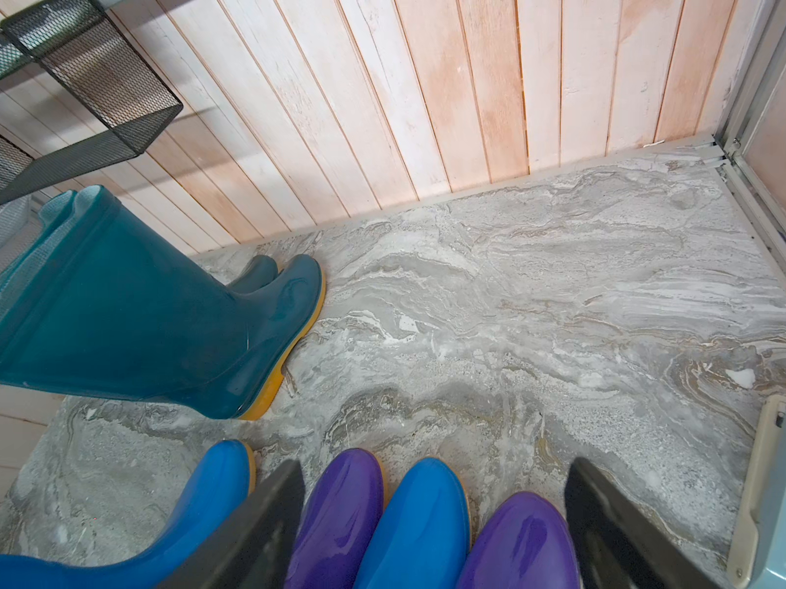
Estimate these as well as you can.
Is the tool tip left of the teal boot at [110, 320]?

no

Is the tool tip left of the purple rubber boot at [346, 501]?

no

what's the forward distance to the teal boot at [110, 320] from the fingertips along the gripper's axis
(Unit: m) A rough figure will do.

about 0.19 m

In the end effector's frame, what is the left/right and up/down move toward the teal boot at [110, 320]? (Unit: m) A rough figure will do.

left 0.30 m, then down 0.07 m

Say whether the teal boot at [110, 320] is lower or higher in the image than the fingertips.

higher

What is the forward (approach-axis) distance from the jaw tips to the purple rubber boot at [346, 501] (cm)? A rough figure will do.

about 14 cm

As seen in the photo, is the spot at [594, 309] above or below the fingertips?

above

